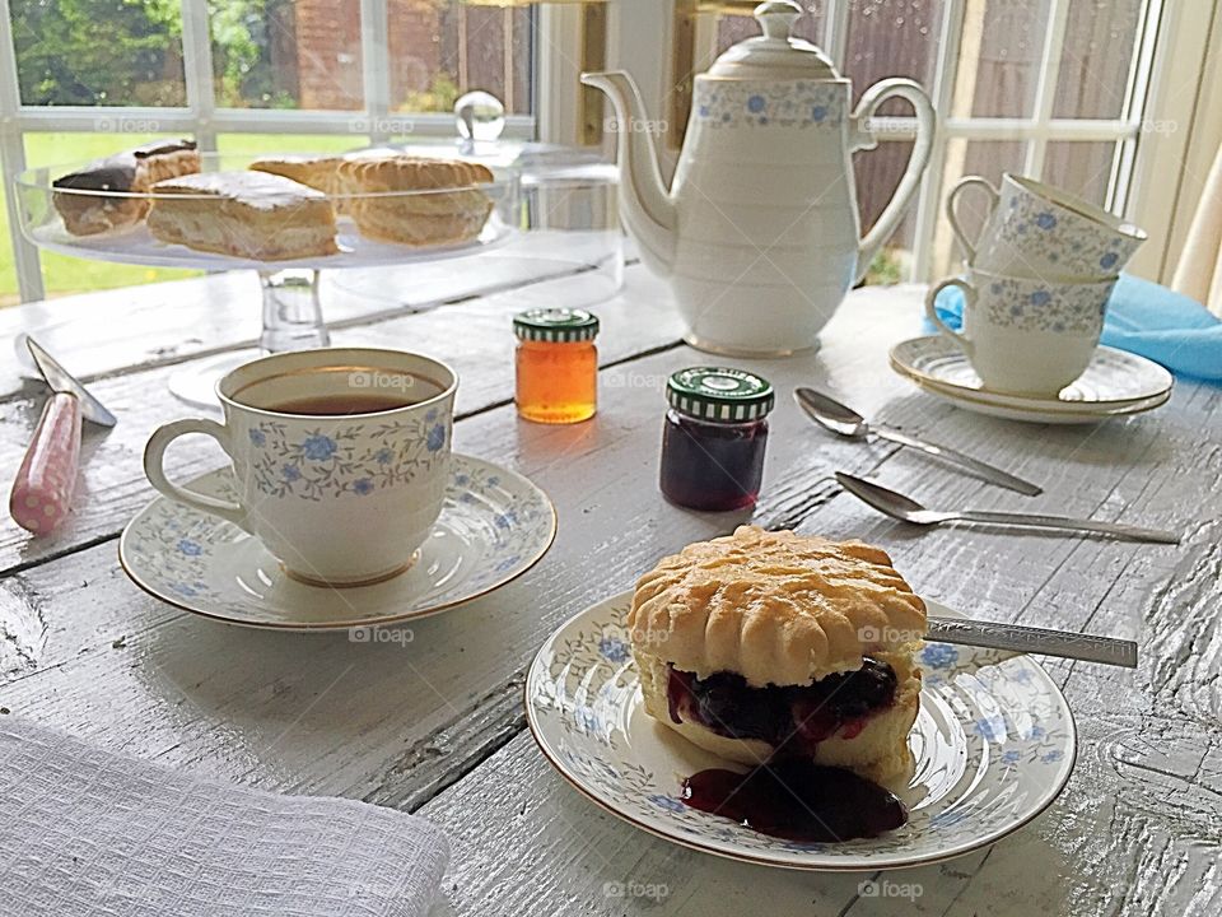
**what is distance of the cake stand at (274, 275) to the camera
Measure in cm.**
85.3 cm

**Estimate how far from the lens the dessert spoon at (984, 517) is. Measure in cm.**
66.5 cm

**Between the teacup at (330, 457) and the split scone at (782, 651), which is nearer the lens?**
the split scone

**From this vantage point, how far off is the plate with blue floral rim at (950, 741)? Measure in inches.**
20.2 in

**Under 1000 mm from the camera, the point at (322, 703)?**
yep

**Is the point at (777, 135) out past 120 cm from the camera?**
nope

